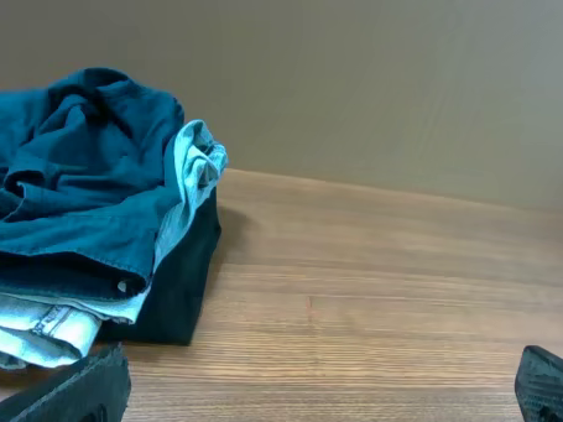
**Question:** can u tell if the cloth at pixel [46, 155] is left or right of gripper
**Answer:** left

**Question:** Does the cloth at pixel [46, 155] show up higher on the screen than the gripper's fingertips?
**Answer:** yes

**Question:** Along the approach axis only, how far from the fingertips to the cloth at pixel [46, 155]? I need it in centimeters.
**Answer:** 21.4 centimeters

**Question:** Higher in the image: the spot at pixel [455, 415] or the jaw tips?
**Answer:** the jaw tips

